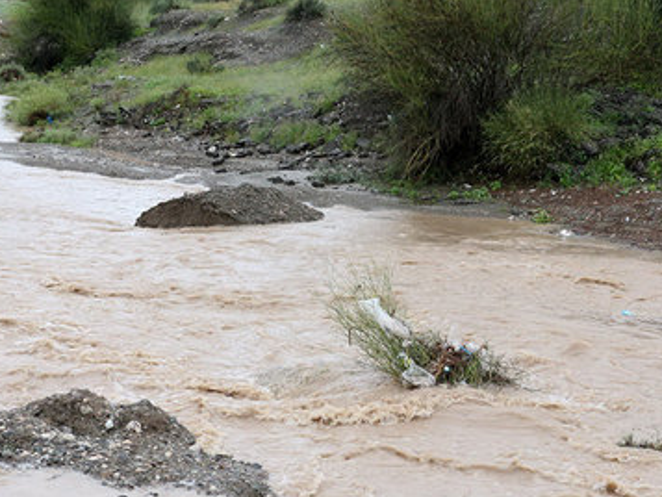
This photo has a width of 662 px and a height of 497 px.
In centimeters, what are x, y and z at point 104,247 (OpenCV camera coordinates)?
(-293, -1, 1295)

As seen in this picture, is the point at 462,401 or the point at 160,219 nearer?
the point at 462,401

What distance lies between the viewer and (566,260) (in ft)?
40.9

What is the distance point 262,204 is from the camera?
14.6 m

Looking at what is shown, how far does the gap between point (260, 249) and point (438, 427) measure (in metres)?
6.19

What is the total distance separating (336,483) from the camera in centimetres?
624

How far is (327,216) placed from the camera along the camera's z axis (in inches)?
601

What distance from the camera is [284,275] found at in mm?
11677

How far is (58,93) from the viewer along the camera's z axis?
28.4 m

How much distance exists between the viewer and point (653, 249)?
43.0 feet

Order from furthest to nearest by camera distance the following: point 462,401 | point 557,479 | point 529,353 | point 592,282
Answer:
point 592,282, point 529,353, point 462,401, point 557,479

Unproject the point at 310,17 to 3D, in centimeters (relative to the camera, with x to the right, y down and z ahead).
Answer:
(-63, -717, 3096)

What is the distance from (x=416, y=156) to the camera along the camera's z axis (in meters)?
17.4

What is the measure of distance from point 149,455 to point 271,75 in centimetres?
2113

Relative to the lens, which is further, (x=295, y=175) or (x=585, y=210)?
(x=295, y=175)

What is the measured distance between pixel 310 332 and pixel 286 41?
873 inches

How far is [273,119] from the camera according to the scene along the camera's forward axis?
22.5 meters

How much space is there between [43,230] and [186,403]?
23.4ft

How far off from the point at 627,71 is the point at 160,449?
1471cm

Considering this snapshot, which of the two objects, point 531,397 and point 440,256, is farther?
point 440,256

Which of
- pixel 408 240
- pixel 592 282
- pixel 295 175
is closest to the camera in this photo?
pixel 592 282

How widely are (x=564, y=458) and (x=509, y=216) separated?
8.94 m

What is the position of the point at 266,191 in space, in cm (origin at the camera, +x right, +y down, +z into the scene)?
(-97, -85, 1505)
